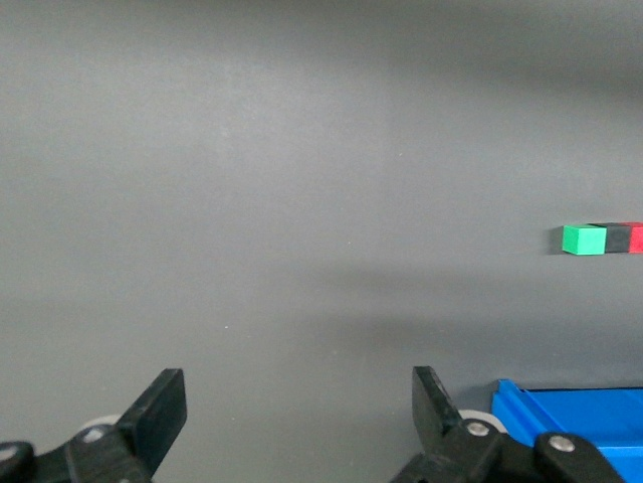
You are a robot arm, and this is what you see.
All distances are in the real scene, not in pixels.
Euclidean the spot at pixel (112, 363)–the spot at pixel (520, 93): 67.7 cm
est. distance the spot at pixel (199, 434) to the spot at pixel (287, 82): 51.8 cm
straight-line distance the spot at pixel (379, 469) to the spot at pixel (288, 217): 40.9 cm
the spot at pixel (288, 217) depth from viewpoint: 52.8 cm
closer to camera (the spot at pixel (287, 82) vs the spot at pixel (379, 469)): the spot at pixel (287, 82)
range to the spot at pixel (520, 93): 50.7 cm
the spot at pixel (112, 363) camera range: 55.8 cm
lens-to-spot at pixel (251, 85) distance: 49.8 cm
